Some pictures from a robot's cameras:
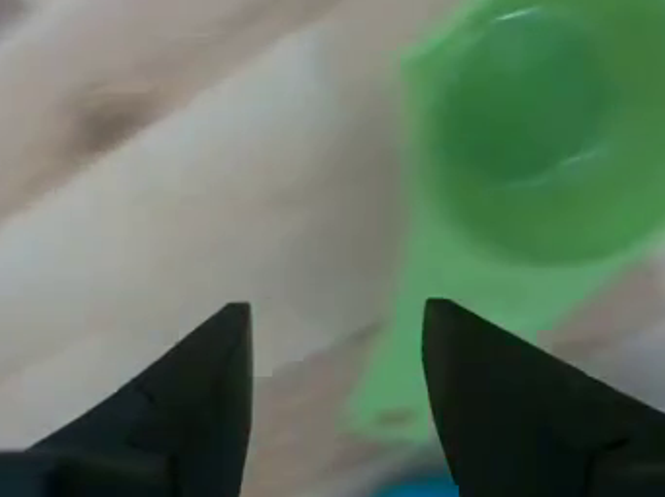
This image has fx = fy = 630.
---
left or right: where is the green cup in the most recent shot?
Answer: right
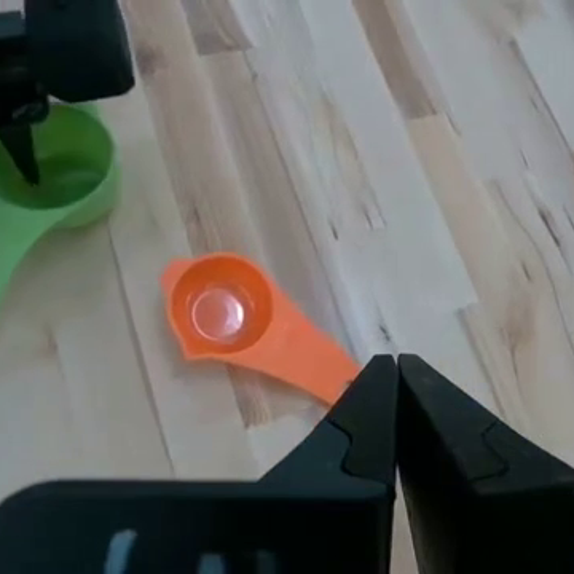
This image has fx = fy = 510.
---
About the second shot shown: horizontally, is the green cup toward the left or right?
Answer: left
